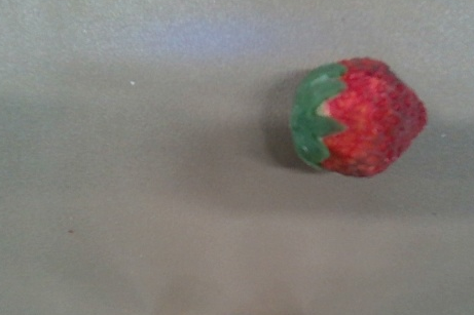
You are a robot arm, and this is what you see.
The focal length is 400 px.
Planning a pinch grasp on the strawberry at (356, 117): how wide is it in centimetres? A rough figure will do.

3 centimeters.

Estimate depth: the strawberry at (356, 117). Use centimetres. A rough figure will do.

10 centimeters.

